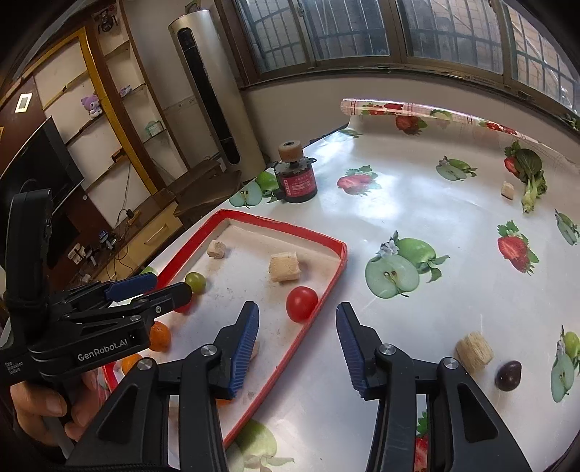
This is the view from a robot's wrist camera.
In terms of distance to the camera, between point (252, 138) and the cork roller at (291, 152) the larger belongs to point (252, 138).
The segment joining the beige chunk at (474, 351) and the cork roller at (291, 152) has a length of 0.309 m.
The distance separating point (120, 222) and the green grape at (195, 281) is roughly 2.006 m.
